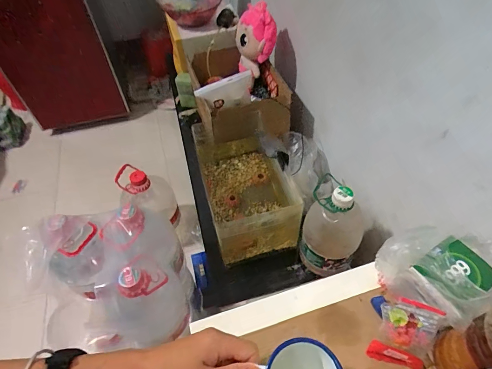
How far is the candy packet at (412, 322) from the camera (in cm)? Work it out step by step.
Edges: (382, 323), (444, 323)
True size: about 7.7 cm
Size in the image = 444 - 382 = 62 px
Focal length: about 320 px
Distance from the camera = focal length * true size / size in the image = 320 * 7.7 / 62 = 39.7 cm
